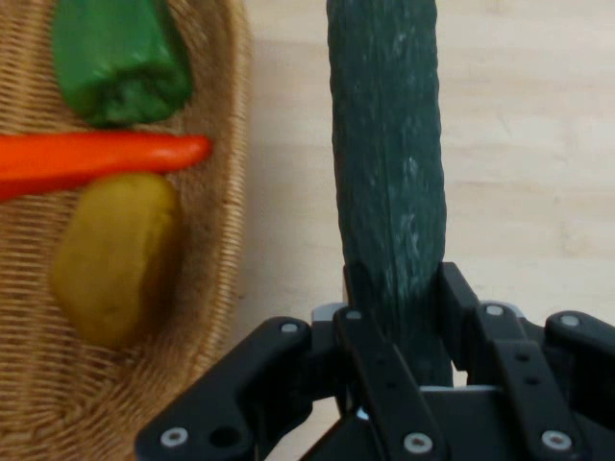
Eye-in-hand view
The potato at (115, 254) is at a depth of twenty-eight centimetres.
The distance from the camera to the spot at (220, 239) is twenty-eight centimetres.
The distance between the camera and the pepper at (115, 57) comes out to thirty centimetres.
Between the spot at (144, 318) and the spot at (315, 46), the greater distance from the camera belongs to the spot at (315, 46).
